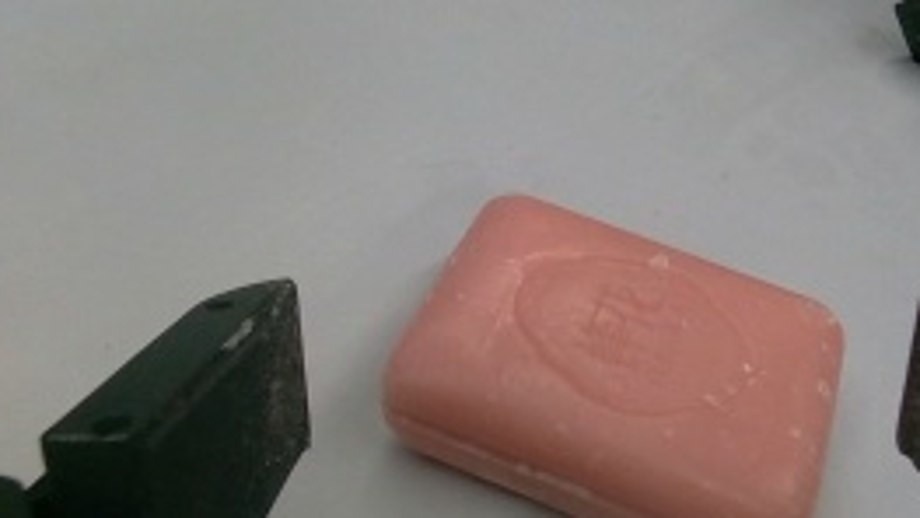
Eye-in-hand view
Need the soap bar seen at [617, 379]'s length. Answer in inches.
About 2.9 in.

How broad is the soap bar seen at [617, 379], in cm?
About 5.3 cm across.

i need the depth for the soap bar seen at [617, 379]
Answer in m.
Somewhere near 0.131 m.

